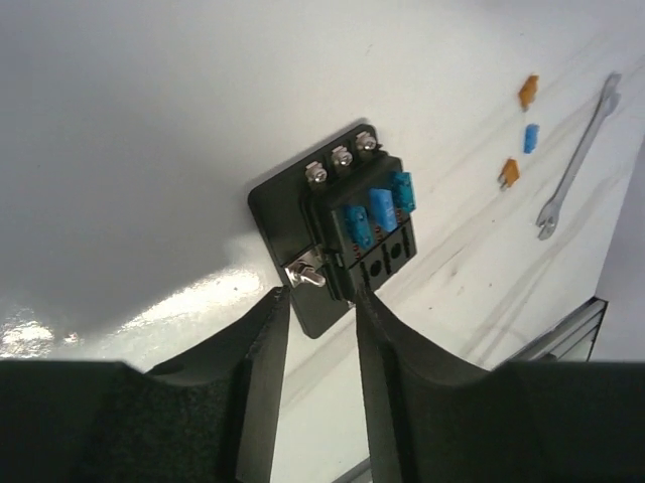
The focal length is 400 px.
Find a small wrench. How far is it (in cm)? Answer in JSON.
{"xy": [610, 98], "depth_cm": 36.7}
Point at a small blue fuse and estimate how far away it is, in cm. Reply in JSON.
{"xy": [401, 180], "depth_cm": 17.4}
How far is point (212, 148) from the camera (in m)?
0.138
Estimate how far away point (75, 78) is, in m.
0.106
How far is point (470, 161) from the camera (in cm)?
25.0
